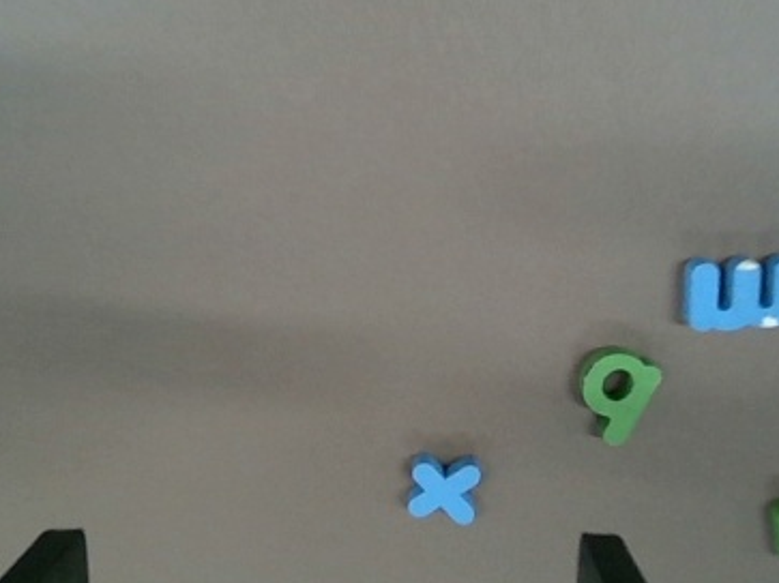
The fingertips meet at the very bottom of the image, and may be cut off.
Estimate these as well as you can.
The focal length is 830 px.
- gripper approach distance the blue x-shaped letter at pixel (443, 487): 13 cm.
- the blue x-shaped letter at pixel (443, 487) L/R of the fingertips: Right.
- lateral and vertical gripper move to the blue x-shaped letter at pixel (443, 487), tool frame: Right: 3 cm, down: 3 cm.
